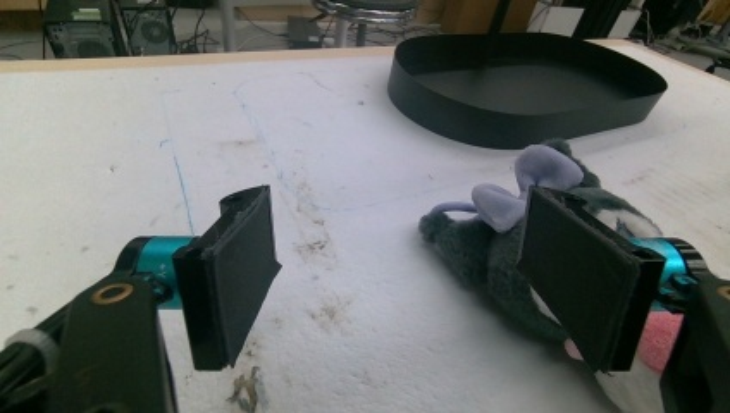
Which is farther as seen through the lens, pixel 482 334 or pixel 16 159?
pixel 16 159

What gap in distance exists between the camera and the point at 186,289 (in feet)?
0.231

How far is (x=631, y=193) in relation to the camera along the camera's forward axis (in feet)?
0.858

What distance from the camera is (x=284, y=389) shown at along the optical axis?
13.4 centimetres

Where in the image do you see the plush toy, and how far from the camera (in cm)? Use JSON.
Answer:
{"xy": [508, 250], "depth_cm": 15.4}

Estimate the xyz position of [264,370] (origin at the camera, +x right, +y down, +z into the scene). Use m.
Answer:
(-0.038, 0.061, 0.139)

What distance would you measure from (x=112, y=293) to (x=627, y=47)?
72.2 cm

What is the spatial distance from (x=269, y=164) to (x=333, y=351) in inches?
4.98

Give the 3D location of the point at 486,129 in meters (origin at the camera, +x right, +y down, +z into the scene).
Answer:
(0.088, -0.056, 0.270)

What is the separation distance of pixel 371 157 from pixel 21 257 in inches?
7.29

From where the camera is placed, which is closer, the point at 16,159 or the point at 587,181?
the point at 587,181

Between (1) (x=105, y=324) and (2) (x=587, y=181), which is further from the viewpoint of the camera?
(2) (x=587, y=181)

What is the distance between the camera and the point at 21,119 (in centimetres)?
23.1

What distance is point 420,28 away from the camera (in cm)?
261.8

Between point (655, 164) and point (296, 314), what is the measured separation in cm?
30.7

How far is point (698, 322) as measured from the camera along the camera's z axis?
6.4cm

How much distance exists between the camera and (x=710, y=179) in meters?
0.291

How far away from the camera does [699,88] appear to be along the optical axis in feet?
1.504
